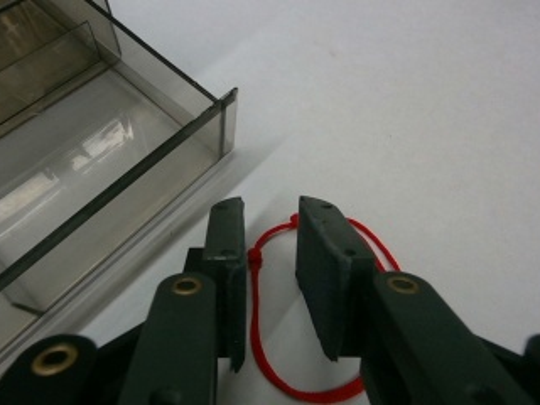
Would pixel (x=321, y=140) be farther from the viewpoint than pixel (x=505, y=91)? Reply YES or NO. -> NO
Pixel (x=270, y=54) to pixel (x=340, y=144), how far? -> Somewhere around 52 millimetres.
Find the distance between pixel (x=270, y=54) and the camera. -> 158 millimetres or so.
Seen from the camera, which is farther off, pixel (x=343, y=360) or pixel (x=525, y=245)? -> Pixel (x=525, y=245), I'd say.
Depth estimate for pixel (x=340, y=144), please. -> Pixel (x=340, y=144) sits about 139 millimetres away.
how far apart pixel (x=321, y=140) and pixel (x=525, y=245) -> I get 77 millimetres.
